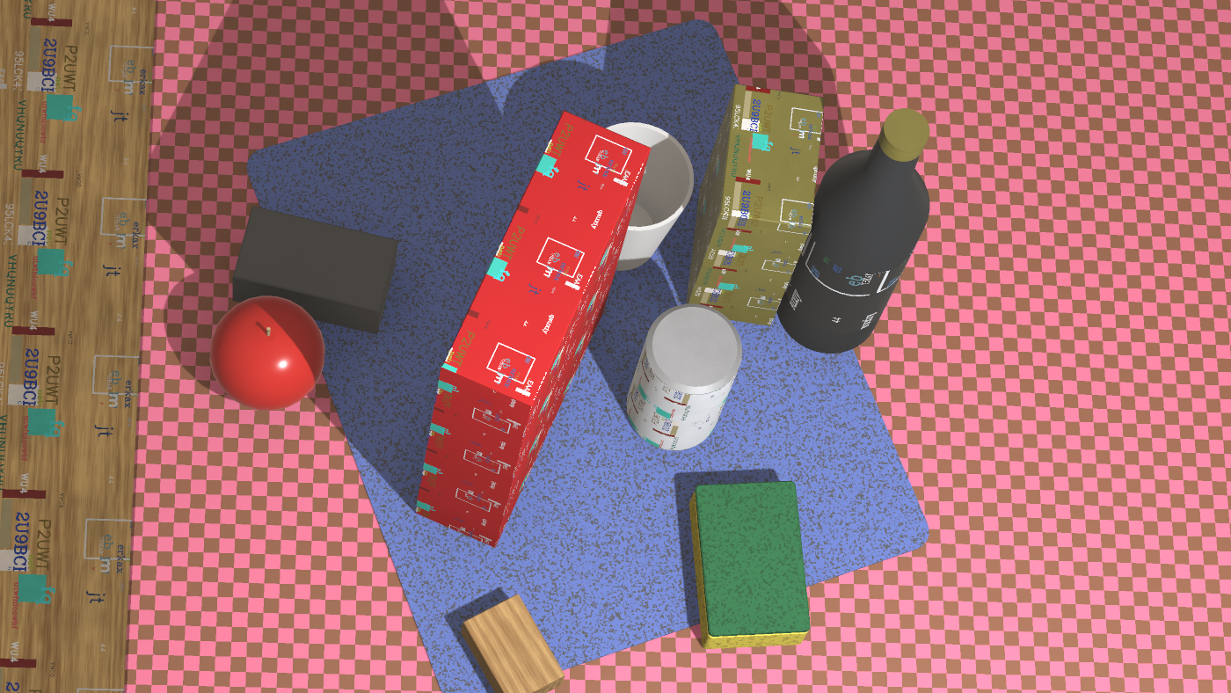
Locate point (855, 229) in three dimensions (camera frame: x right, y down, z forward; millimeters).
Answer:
(159, -77, 2262)

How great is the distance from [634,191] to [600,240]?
63 mm

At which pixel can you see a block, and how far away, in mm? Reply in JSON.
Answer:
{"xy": [316, 268], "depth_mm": 2375}

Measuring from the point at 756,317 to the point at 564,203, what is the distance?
32.3 cm

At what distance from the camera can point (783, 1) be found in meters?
2.546

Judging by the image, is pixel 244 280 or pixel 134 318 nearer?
pixel 244 280

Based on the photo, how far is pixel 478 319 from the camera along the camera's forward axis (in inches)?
83.28

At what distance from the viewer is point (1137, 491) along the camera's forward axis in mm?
2435

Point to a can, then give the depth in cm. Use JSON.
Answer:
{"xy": [683, 376], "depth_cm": 229.5}

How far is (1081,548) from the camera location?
7.921ft

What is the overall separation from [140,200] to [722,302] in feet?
3.683

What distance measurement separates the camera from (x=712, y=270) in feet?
7.762

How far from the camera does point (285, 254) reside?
2377 millimetres

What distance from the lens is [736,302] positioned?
2.415m

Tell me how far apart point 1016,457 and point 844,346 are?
0.146 m

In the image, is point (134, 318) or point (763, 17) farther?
point (134, 318)

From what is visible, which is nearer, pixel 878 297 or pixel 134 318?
pixel 878 297

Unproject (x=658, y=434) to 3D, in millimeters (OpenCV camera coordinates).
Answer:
(30, 61, 2377)

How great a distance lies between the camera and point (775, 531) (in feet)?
7.716
